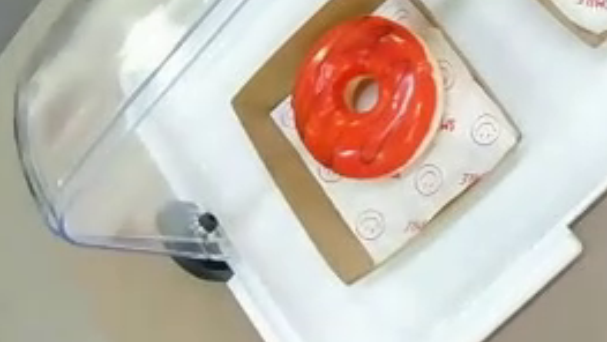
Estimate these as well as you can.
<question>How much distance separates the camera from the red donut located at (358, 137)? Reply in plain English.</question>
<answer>From the viewpoint of this photo, the red donut located at (358, 137) is 468 mm away.</answer>
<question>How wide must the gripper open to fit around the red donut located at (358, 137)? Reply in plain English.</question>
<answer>Measured across, the red donut located at (358, 137) comes to 91 mm.</answer>
